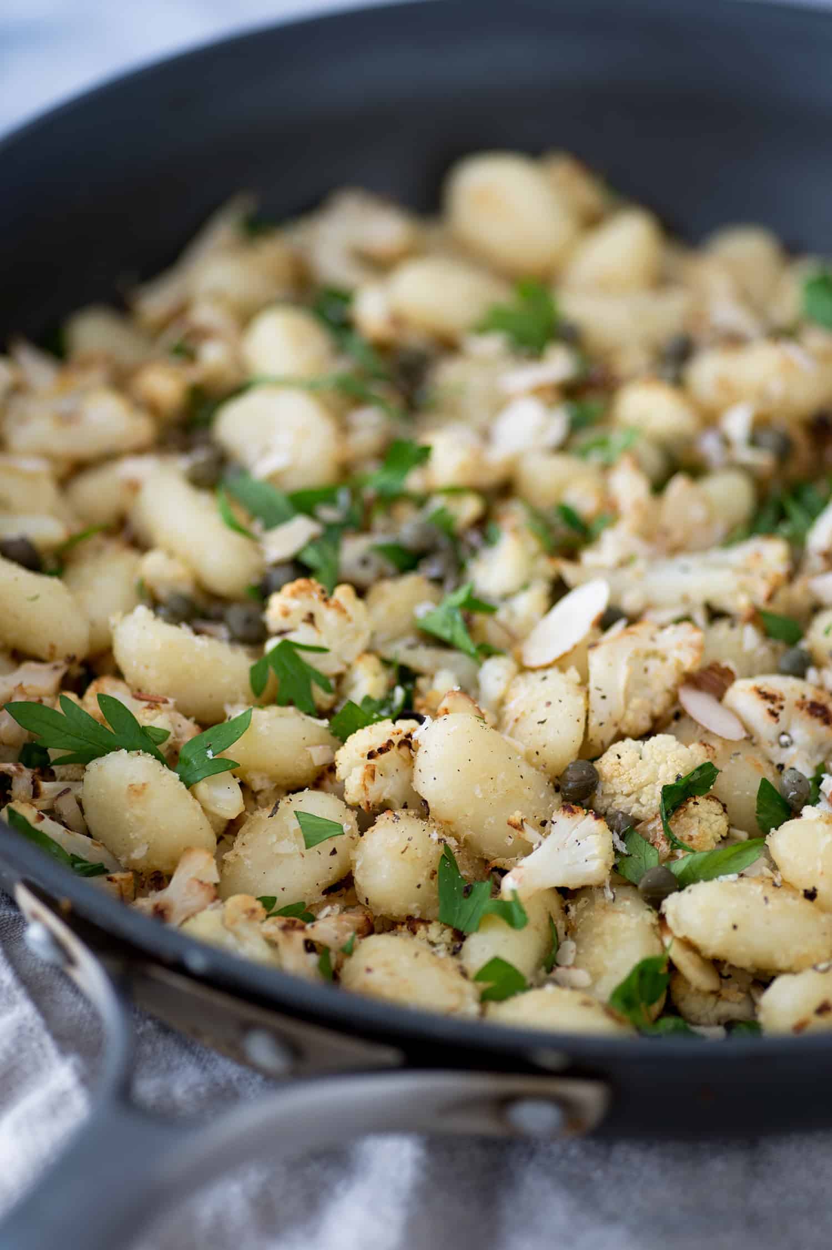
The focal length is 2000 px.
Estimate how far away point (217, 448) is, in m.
0.39
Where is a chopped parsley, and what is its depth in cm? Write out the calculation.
Pixel: (54, 847)
Edge pixels: (6, 815), (105, 875)
Span in pixels = √((105 - 6)² + (875 - 815)²) = 116 px
Physical span ≈ 1.8 cm
Depth = focal length · physical span / span in pixels = 2000 · 1.8 / 116 = 31.0 cm
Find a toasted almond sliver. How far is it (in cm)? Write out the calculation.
Pixel: (566, 624)
Edge pixels: (526, 666), (607, 583)
Span in pixels = √((607 - 526)² + (666 - 583)²) = 116 px
Physical span ≈ 2.0 cm
Depth = focal length · physical span / span in pixels = 2000 · 2.0 / 116 = 34.5 cm
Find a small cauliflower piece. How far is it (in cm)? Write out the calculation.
Pixel: (696, 578)
Edge pixels: (568, 583), (789, 570)
Span in pixels = √((789 - 568)² + (583 - 570)²) = 221 px
Physical span ≈ 3.9 cm
Depth = focal length · physical span / span in pixels = 2000 · 3.9 / 221 = 35.3 cm
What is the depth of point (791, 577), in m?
0.37
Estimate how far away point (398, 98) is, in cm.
44.6
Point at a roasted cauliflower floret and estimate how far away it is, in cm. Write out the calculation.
Pixel: (637, 679)
Edge pixels: (587, 746), (684, 621)
Span in pixels = √((684 - 587)² + (746 - 621)²) = 158 px
Physical span ≈ 2.6 cm
Depth = focal length · physical span / span in pixels = 2000 · 2.6 / 158 = 32.9 cm
